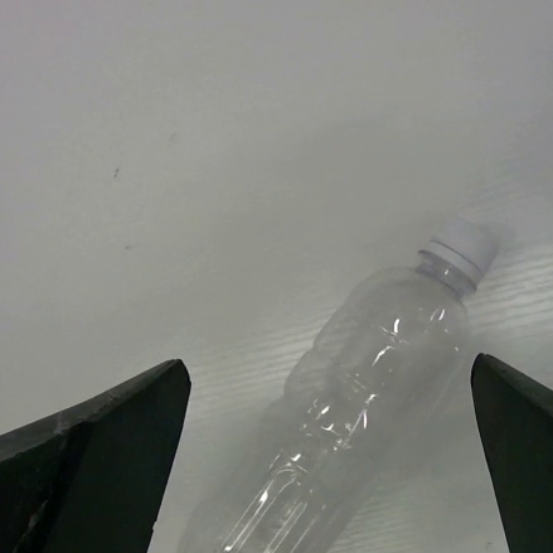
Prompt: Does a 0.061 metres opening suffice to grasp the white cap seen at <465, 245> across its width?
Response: yep

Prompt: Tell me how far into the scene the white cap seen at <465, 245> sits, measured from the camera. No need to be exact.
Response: 0.26 metres

